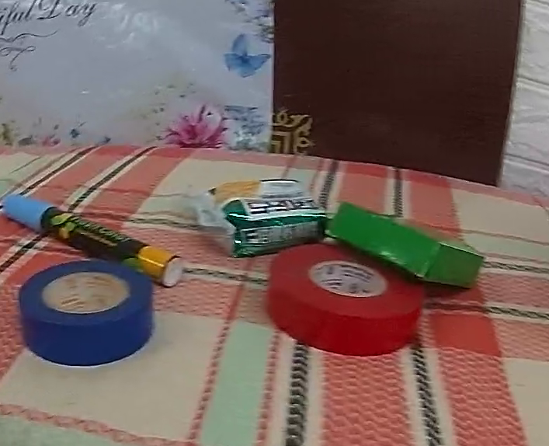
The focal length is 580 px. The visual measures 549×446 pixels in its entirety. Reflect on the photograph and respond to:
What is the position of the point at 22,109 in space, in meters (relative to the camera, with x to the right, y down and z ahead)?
(-0.221, -0.113, 0.483)

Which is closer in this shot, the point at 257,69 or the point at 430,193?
the point at 430,193

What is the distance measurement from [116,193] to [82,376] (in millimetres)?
185

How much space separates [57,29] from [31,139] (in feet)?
0.350

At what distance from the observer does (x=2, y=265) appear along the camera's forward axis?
0.843 ft

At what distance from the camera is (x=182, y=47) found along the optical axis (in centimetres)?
45.6

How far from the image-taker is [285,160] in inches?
17.08

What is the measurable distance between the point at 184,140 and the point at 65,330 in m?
0.311

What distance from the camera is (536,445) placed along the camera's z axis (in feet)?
0.582

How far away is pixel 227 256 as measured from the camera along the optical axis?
289 millimetres

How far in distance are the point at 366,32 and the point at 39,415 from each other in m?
0.379

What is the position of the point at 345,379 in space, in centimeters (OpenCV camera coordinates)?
(2.6, 5.6, 20.3)

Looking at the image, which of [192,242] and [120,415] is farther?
[192,242]

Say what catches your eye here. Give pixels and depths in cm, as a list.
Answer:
- blue tape roll (87, 311): 20.0 cm
- red tape roll (347, 300): 22.7 cm
- green-white snack packet (262, 218): 28.7 cm
- blue-capped marker (91, 238): 27.3 cm
- green box (405, 245): 25.2 cm

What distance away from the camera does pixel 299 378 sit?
20.0 centimetres

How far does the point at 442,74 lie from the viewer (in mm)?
443

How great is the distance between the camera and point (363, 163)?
474mm

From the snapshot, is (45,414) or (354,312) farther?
(354,312)
